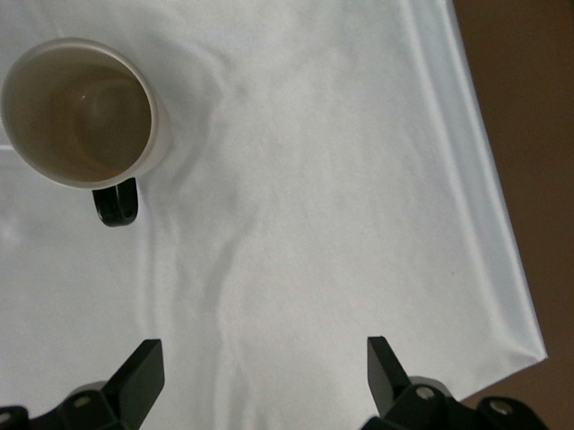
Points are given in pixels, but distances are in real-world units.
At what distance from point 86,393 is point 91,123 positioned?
253mm

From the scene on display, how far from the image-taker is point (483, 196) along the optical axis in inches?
14.73

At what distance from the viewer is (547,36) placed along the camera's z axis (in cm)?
36.3

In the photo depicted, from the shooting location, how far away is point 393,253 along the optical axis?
0.366 m

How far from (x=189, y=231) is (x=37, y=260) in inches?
5.30

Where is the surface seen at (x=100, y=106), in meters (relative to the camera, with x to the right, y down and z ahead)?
(-0.160, -0.094, 0.292)

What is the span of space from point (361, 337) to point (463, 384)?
0.480 ft

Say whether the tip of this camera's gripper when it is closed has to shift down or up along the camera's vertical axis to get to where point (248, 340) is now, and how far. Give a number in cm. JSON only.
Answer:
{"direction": "down", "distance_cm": 6.7}

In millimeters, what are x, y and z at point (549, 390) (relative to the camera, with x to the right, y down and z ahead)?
(324, 216, 428)

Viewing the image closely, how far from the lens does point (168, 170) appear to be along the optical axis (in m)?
0.315

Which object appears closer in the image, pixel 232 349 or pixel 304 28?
pixel 304 28

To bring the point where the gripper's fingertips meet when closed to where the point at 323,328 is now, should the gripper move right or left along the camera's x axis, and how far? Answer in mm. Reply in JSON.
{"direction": "right", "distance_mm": 47}

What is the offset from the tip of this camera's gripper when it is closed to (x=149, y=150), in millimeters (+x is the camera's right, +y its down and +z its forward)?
(-87, -105, 77)

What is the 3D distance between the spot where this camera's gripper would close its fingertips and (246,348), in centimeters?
20.5

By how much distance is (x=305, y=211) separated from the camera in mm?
343

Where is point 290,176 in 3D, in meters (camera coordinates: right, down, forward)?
(0.001, -0.039, 0.335)

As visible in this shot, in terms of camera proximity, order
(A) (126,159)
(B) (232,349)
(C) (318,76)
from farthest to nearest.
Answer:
(B) (232,349) > (C) (318,76) > (A) (126,159)

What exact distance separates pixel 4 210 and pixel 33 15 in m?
0.163

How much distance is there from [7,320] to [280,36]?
355 mm

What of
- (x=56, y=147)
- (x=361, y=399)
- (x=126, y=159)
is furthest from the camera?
(x=361, y=399)

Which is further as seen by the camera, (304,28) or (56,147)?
(304,28)

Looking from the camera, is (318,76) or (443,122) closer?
(318,76)

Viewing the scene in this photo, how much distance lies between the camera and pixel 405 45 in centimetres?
33.7

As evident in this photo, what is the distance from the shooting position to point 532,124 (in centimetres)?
37.5

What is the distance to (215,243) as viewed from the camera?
0.332 m

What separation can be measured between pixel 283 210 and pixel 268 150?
0.058m

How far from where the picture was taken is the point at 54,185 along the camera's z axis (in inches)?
11.82
